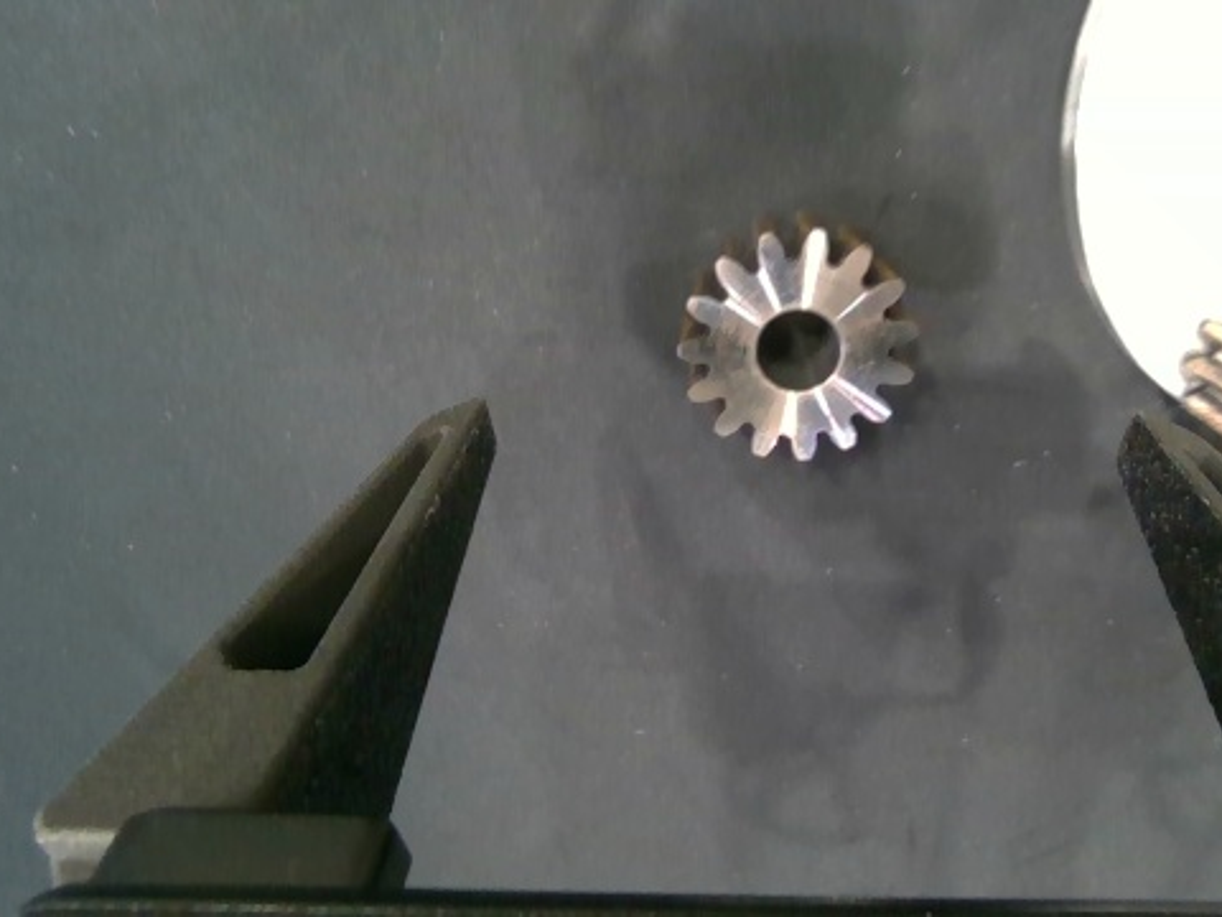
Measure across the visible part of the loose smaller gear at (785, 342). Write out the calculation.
Actual span ~ 3.8 cm
Opposite edges: (686, 337), (892, 349)
Apparent span = sqrt((892 - 686)**2 + (349 - 337)**2) = 206 px
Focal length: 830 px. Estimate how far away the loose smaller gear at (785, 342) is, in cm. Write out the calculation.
Depth = focal length * actual span / apparent span = 830 * 3.8 / 206 = 15.3 cm
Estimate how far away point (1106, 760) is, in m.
0.225
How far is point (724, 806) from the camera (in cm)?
22.9
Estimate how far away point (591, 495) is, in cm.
18.8
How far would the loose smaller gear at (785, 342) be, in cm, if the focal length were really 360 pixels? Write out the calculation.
Depth = focal length * actual span / apparent span = 360 * 3.8 / 206 = 6.6 cm
